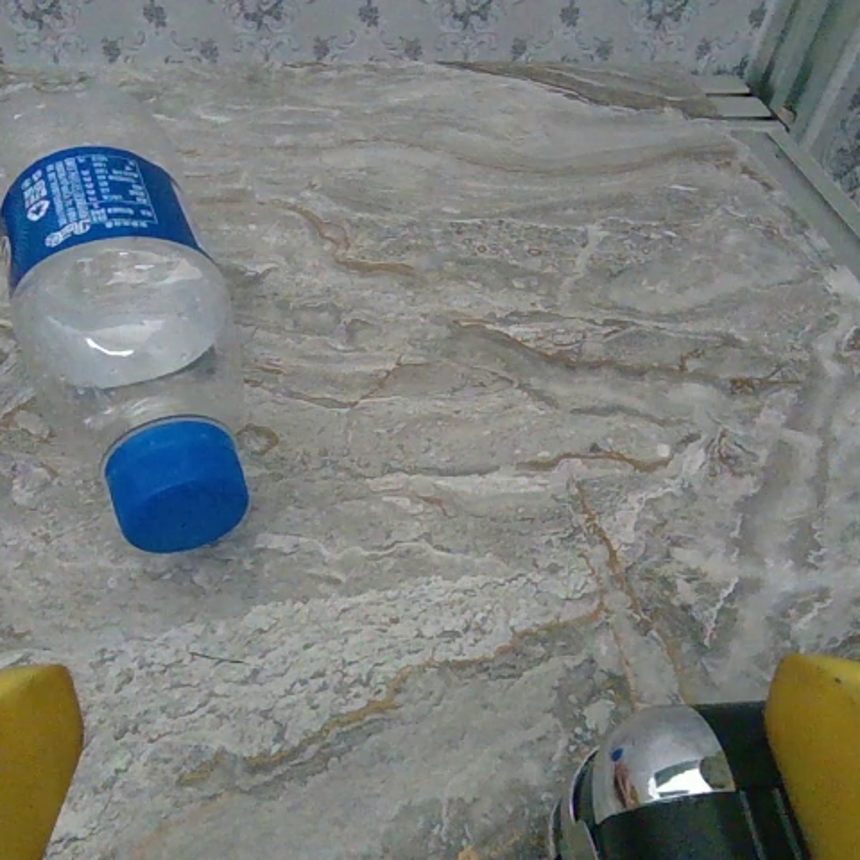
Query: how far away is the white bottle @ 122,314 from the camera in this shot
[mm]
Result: 171 millimetres
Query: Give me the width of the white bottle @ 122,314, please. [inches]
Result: 2.1 inches
